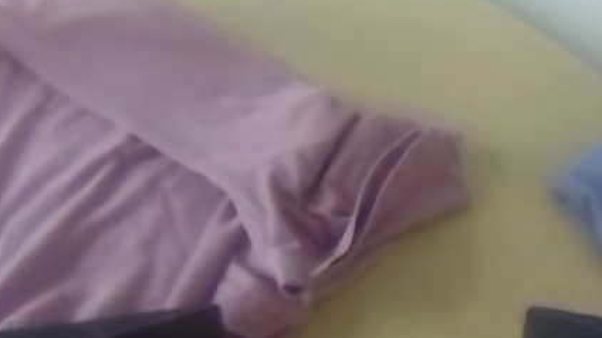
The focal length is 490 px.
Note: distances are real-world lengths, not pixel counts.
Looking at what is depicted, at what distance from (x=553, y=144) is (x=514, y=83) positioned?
0.07 meters

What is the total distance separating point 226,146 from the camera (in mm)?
325

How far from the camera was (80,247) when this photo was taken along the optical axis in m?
0.28

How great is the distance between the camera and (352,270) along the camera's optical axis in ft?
0.92

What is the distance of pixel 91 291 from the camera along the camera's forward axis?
26.6cm

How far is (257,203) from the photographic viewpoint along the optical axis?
0.896 feet

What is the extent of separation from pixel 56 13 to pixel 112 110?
150mm

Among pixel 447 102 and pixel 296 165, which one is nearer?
pixel 296 165

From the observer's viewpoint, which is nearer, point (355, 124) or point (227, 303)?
point (227, 303)

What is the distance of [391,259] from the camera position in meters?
0.29

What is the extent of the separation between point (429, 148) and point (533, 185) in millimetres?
95

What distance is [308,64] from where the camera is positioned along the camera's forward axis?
1.237 feet

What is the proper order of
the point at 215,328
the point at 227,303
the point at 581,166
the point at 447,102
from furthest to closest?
the point at 447,102 → the point at 581,166 → the point at 227,303 → the point at 215,328

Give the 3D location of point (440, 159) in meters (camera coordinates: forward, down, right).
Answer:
(0.306, -0.006, 0.090)

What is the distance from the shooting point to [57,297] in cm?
26.2

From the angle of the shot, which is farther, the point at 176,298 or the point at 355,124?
the point at 355,124

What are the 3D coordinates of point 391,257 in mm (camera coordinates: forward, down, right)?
(291, 54, 55)

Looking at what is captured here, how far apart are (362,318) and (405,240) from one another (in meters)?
0.06

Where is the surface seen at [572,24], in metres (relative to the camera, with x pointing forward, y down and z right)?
(0.570, -0.204, 0.362)

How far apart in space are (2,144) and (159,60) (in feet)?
0.46

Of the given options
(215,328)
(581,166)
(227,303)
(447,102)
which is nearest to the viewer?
(215,328)

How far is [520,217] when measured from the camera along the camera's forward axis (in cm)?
31.2

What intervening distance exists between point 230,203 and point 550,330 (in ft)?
0.76
